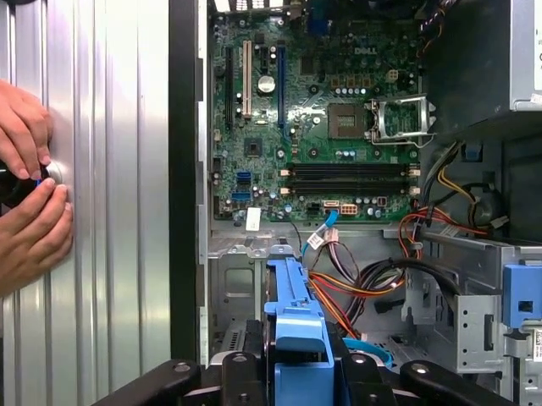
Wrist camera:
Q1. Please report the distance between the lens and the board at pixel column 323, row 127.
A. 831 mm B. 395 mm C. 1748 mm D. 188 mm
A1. B.

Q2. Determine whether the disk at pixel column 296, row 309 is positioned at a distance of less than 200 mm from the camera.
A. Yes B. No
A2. A.

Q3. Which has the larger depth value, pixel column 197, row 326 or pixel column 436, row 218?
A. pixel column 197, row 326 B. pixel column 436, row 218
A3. B.

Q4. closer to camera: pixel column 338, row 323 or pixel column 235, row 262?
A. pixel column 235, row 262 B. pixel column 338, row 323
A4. B.

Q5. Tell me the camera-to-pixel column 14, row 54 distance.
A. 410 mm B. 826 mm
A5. A.

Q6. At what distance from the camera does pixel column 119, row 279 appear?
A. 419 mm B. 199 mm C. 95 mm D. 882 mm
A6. A.

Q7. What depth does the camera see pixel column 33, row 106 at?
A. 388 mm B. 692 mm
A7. A.

